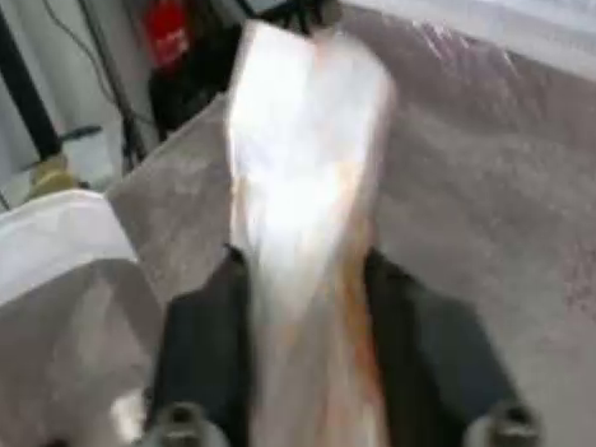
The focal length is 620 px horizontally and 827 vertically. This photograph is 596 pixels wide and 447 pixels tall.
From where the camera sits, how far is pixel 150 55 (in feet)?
8.386

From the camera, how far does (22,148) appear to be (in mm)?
1325

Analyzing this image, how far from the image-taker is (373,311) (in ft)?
0.397

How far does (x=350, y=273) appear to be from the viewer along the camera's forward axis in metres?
0.124

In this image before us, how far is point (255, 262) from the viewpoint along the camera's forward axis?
4.80 inches

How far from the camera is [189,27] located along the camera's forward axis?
272.4 cm

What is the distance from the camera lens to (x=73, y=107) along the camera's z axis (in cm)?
182.9

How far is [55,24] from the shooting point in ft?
5.641
